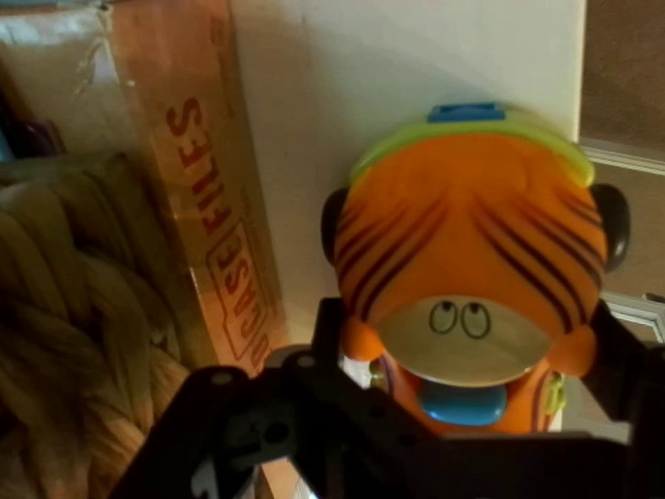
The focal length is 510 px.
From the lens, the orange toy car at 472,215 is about 5.1 inches away.
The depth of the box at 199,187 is 6.2 inches.
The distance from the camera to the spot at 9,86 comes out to 5.6 inches.
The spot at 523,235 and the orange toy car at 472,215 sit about 0.5 inches from each other.
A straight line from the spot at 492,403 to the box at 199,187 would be 4.4 inches long.
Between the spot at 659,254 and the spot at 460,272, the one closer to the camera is the spot at 460,272.
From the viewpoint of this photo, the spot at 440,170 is 5.3 inches away.
